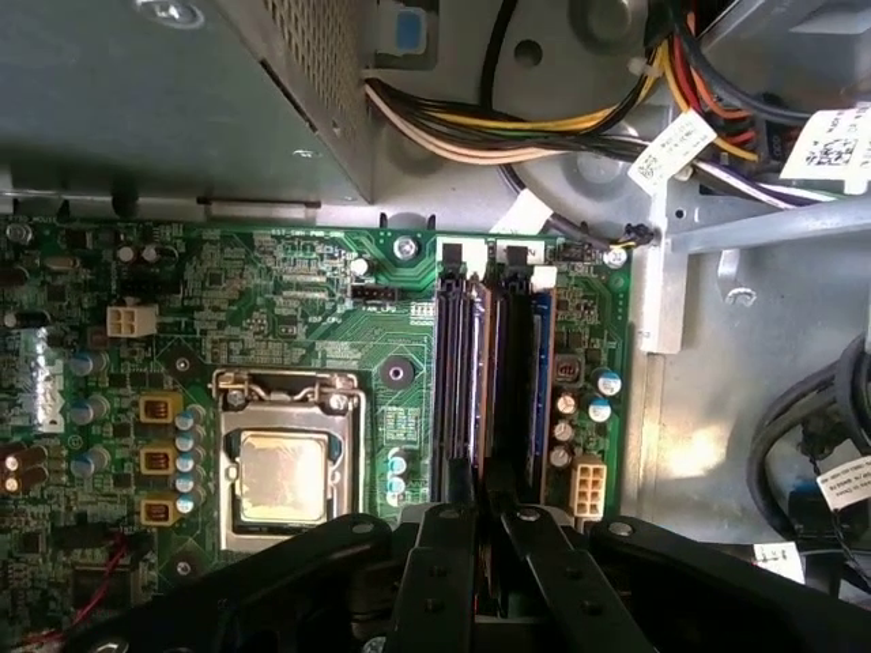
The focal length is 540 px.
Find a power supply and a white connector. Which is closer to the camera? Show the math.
Power supply: at (178, 82), depth ≈ 7.6 cm
White connector: at (588, 482), depth ≈ 18.1 cm
Comparison: 7.6 < 18.1
Answer: power supply
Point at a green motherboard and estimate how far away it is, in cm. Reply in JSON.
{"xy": [274, 291], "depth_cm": 18.6}
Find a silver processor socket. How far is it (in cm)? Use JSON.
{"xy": [279, 476], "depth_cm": 18.7}
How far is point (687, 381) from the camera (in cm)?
20.7
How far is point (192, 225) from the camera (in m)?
0.184
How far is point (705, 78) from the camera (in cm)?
11.0
